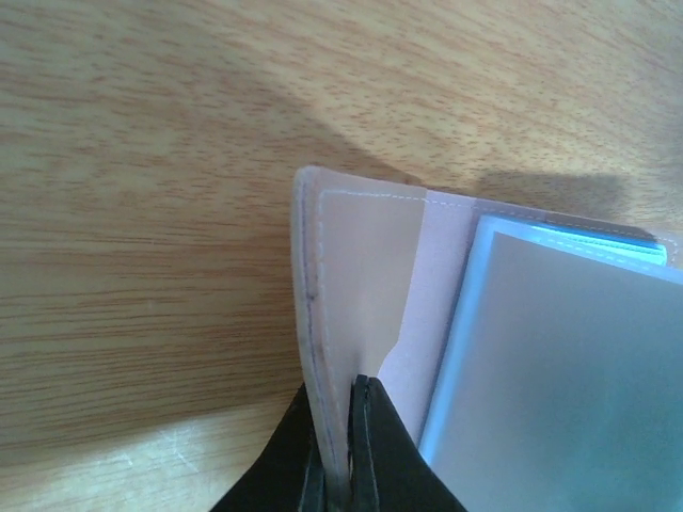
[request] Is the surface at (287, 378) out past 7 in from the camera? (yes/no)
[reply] no
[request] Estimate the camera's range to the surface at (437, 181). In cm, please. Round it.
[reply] Its depth is about 11 cm.
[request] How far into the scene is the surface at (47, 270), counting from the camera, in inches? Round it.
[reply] I'd say 3 in.
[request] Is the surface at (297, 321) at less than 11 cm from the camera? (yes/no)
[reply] yes
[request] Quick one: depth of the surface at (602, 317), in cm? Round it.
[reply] Somewhere near 9 cm.
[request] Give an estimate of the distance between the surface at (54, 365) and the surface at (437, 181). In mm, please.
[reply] It's about 92 mm.
